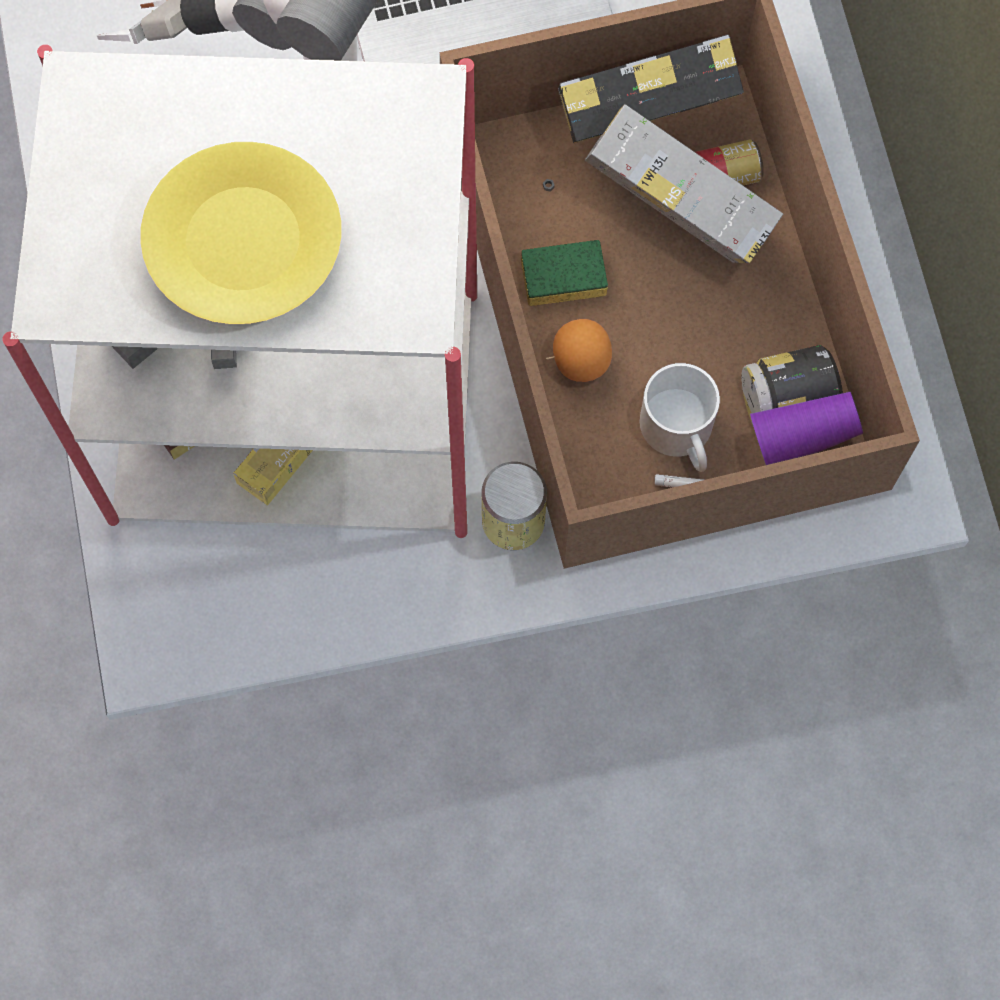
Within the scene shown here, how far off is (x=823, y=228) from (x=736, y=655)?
819mm

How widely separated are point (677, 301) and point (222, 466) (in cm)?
58.3

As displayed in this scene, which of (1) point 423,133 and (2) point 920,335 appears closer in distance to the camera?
(1) point 423,133

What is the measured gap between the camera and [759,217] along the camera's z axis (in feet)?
7.726

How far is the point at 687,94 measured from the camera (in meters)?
2.434

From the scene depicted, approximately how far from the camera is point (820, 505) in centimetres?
243.4

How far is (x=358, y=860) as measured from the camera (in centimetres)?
293.9

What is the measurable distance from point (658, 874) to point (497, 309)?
916 mm

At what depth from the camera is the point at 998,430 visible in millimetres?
3008

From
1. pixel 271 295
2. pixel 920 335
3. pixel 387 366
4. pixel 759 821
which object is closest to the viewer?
pixel 271 295

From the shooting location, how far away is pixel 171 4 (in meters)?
2.411

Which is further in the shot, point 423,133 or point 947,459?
point 947,459

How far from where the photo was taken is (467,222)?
2.249 metres

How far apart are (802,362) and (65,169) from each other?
89.1 cm

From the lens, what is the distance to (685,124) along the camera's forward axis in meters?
2.596

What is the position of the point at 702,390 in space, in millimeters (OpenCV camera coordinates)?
(239, -129, 2449)

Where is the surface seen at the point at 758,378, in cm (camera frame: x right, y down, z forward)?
(29.9, -14.0, 239.8)
